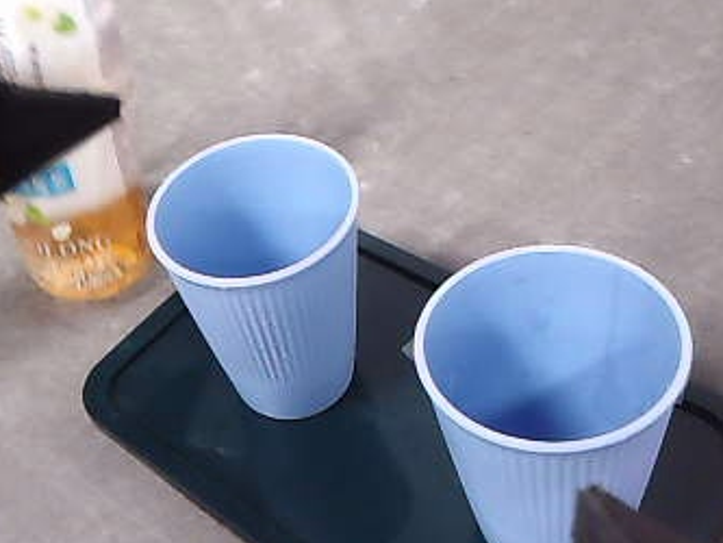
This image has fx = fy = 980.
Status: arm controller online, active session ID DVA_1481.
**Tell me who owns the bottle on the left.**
Can't tell from the photo.

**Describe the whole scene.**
Two light blue cups with white rims and ribbed sides stand on a dark tray or lid on a grey surface. A blurry bottle with amber-coloured contents stands at the left. Dark parts, probably from the gripper, show at the left edge and the lower right.

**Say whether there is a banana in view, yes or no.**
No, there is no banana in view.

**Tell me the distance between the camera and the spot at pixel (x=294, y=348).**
about 39.3 cm

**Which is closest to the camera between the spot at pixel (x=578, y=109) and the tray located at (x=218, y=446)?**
the tray located at (x=218, y=446)

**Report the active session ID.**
The active session ID is DVA_1481.

